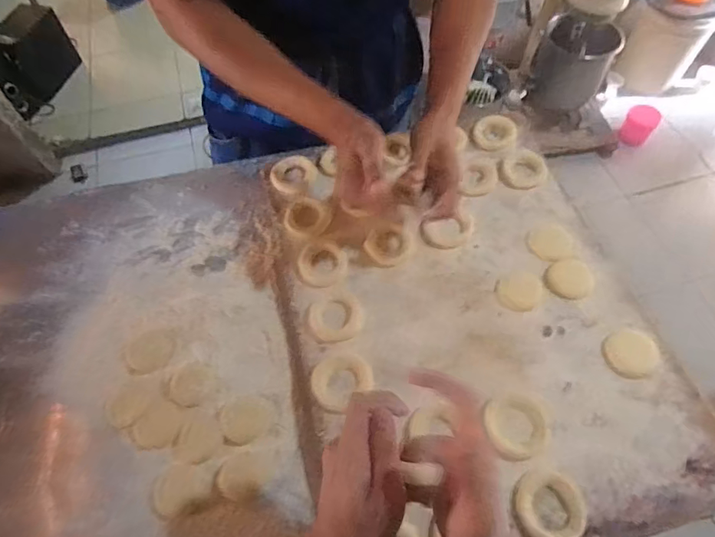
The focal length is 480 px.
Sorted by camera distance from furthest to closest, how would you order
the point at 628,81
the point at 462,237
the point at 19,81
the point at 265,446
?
the point at 628,81, the point at 19,81, the point at 462,237, the point at 265,446

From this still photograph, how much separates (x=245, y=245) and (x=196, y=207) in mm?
100

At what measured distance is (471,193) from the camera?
69.3 cm

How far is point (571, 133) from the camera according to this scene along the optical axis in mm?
1921

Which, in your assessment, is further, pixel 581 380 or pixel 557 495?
pixel 581 380

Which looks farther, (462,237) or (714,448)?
(462,237)

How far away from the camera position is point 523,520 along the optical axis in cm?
46.7

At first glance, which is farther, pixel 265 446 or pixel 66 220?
pixel 66 220

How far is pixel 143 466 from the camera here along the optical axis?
52.5 centimetres

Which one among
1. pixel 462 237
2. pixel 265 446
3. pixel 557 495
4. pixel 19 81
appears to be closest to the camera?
pixel 557 495

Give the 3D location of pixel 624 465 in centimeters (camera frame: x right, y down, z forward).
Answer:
(27.6, 20.4, 49.2)

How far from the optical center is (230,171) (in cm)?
73.6

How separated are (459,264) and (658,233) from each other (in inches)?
60.61

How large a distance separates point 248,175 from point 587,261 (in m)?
0.500

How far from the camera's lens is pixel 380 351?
564 millimetres

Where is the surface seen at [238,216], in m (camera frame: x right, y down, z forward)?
(-0.176, -0.077, 0.702)

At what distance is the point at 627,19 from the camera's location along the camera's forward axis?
79.82 inches

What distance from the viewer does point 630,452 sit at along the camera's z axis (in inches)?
19.54

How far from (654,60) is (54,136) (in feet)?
8.120

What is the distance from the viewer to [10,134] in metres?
1.608

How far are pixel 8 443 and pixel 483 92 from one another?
1.696 m

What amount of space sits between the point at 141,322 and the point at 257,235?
0.195m

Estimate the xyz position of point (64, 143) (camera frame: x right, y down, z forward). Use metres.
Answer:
(-1.109, -0.471, 1.795)
